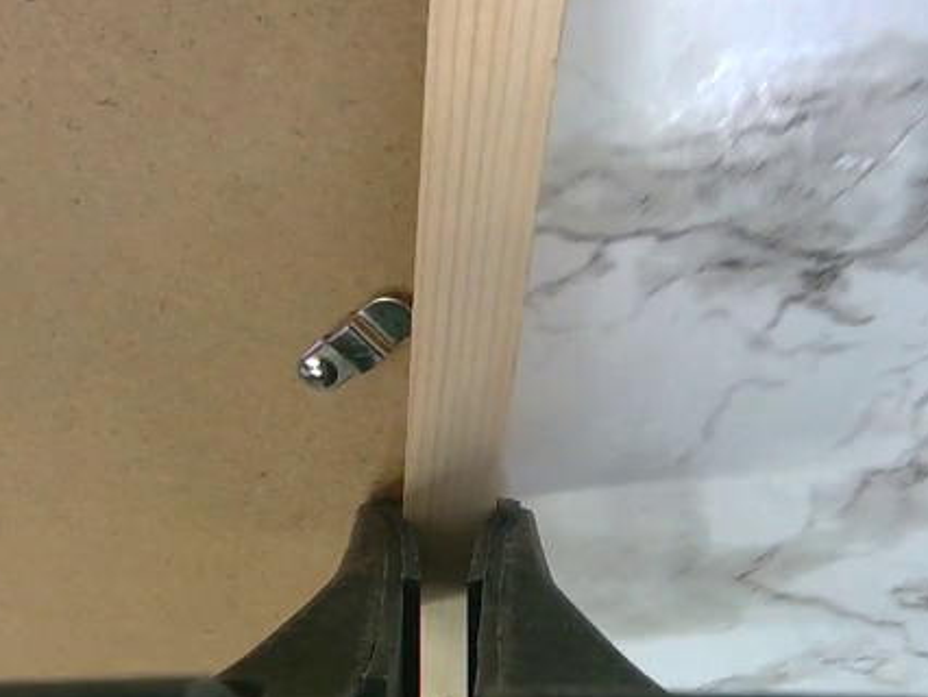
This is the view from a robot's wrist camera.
**Question:** is the gripper right of the small metal clip
Yes or no?
**Answer:** yes

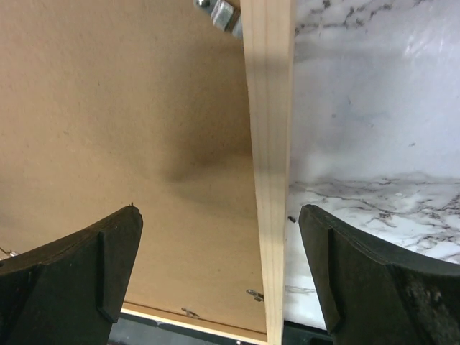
**Question:** is the gripper right of the small metal clip @ (257,296)
Yes or no?
**Answer:** no

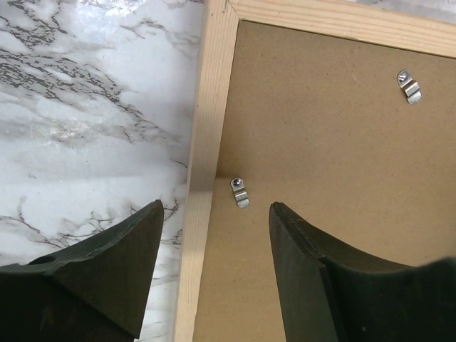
**Question:** is the gripper right of the small metal clip @ (410,87)
Yes or no?
**Answer:** no

